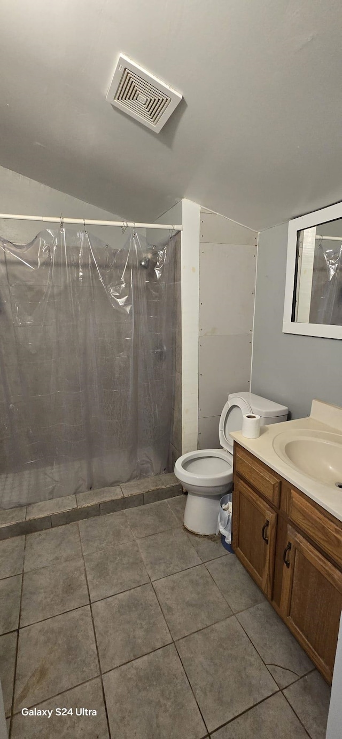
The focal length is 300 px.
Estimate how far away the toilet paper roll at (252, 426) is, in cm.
140.4
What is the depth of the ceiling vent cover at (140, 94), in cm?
114.8
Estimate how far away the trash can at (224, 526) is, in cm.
170.9
